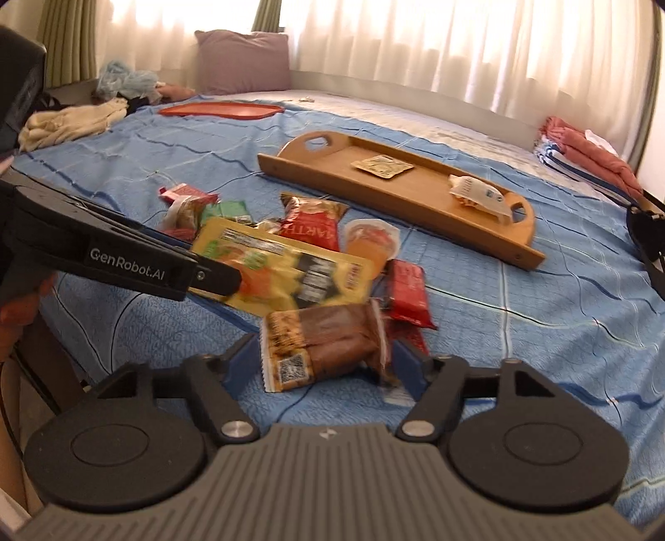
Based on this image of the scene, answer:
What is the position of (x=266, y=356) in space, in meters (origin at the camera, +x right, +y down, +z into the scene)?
(-0.031, 0.045, 0.149)

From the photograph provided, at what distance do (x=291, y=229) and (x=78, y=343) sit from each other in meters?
0.17

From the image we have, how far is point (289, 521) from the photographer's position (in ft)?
0.11

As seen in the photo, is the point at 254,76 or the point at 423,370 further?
the point at 254,76

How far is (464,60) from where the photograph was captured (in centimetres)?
128.5

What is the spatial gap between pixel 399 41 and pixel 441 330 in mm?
1776

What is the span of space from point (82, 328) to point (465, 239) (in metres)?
0.36

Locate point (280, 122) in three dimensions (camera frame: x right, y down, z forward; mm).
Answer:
(-118, -347, 691)

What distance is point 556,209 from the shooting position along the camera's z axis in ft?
1.61

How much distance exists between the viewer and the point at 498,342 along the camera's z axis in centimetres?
19.7

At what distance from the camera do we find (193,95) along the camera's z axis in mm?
1116

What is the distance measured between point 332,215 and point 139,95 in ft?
3.84

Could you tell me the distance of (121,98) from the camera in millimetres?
791

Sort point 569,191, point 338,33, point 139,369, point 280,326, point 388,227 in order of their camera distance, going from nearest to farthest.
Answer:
1. point 139,369
2. point 280,326
3. point 388,227
4. point 569,191
5. point 338,33

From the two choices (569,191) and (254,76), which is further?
(254,76)

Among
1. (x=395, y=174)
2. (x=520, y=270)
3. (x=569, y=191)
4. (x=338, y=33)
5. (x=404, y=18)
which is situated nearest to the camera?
(x=520, y=270)

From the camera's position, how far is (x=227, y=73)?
129.8cm

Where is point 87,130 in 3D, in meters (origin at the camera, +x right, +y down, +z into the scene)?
(-0.599, -0.333, 0.539)

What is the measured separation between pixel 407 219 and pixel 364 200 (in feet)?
0.18

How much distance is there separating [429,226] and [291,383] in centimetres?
25.0

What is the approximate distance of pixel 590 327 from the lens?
0.20 metres

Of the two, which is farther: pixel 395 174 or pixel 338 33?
pixel 338 33

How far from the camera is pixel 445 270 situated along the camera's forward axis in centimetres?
26.9
